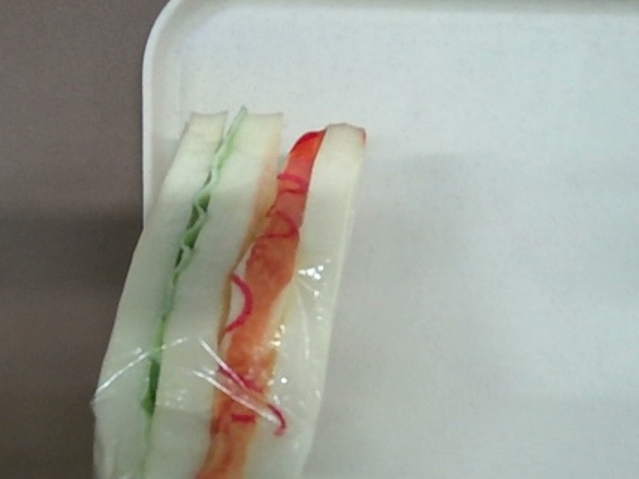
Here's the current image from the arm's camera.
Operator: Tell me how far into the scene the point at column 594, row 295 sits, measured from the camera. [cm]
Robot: It's 21.9 centimetres away.
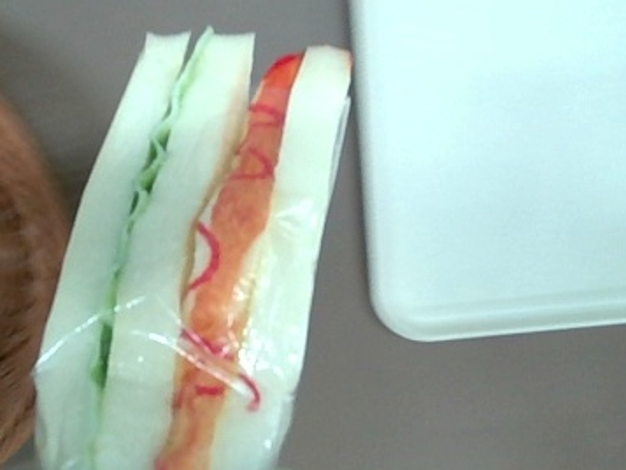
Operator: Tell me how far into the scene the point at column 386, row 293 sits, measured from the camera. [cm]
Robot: It's 41.7 centimetres away.
